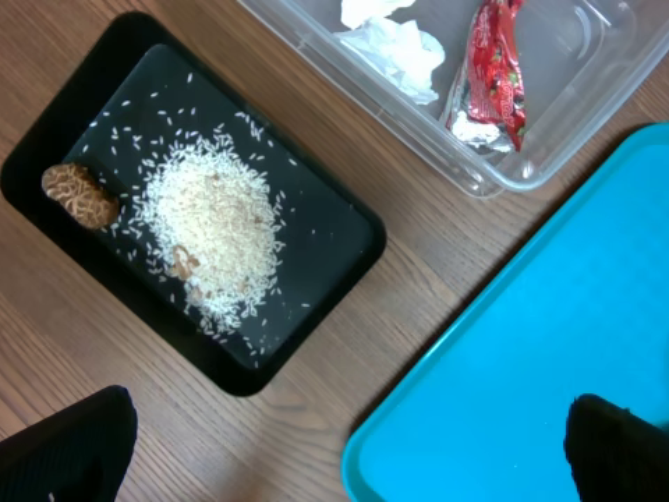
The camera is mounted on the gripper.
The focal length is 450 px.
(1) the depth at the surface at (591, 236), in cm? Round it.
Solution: 36 centimeters.
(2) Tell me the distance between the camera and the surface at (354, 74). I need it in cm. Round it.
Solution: 36 centimeters, roughly.
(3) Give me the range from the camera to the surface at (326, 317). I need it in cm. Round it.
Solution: That's 39 centimeters.
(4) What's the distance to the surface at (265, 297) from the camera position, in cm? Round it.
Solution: Roughly 39 centimeters.
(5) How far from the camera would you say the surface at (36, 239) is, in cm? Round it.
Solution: 41 centimeters from the camera.
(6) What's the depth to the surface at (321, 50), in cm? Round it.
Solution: That's 37 centimeters.
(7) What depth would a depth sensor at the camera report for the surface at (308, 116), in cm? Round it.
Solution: Close to 38 centimeters.
